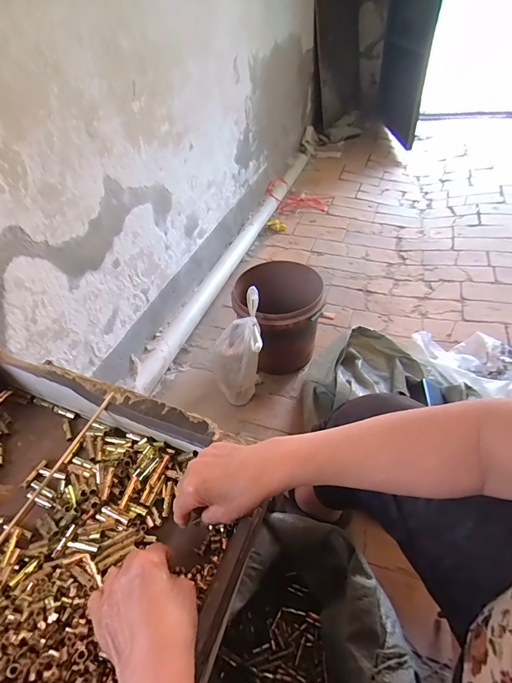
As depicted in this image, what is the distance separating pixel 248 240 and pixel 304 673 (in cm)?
142.4

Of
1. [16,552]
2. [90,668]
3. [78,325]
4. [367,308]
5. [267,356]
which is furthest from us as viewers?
[367,308]

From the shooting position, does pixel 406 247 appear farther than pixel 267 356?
Yes

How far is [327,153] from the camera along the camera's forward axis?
2.190 metres

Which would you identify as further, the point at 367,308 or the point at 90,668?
the point at 367,308

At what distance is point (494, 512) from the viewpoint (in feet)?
1.197

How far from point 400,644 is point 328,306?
0.979 metres

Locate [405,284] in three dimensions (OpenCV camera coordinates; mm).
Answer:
(590, -226, 1405)

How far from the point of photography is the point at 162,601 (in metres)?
0.290

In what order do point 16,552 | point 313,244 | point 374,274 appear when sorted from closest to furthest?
point 16,552 < point 374,274 < point 313,244

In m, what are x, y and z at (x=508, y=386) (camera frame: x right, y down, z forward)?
(0.579, 0.103, 0.819)

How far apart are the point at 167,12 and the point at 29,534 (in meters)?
1.061

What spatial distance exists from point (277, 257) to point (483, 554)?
137.1cm

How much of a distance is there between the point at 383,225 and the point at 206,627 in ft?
5.779

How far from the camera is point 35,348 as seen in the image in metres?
0.734

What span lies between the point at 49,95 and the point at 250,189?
41.00 inches

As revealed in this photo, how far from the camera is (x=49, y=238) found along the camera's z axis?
713mm

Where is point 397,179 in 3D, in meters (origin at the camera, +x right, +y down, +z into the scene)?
(0.840, -0.960, 2.115)

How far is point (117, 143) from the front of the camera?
0.809m

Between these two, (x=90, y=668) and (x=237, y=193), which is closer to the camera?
(x=90, y=668)

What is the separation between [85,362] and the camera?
87.8cm

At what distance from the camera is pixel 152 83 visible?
868 millimetres

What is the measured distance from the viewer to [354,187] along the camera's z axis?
203.4cm
